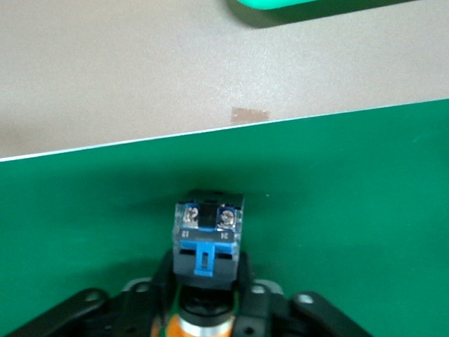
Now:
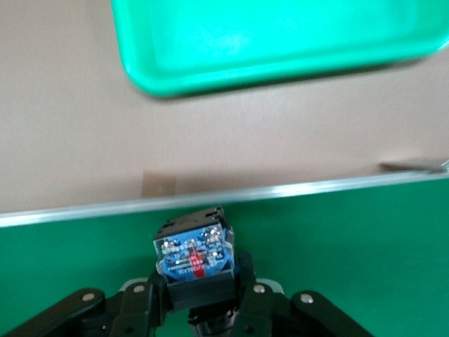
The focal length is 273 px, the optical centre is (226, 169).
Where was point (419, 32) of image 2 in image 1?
out of view
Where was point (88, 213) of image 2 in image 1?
[211, 132]
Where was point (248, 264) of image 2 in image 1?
on the gripper
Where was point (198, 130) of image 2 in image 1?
[296, 59]
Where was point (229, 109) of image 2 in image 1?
[330, 34]
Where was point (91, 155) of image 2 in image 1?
[173, 91]
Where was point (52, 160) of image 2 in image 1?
[129, 99]
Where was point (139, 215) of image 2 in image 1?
[275, 130]
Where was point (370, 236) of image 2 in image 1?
out of view
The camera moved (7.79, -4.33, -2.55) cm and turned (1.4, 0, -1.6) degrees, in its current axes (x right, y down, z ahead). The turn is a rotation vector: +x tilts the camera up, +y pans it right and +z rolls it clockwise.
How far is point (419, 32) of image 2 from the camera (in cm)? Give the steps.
Same point in image 1: out of view, so can't triangulate
Depth ~ 21.0 cm
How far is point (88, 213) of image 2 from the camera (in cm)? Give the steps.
Same point in image 1: (211, 132)
Lens distortion: small
With the camera's turn undone = (211, 132) rotated by (-1.4, 0, 1.6) degrees = (212, 138)
Shift in x = 212 - 88 = 124 px
Pixels from centre = 212 - 226 = -14 px
Depth = (focal length * move right - pixels from centre * move ahead) / shift = (273 * 7.79 - (-14) * (-2.55)) / 124 = (2126.67 - 35.7) / 124 = 2090.97 / 124 = 16.9 cm
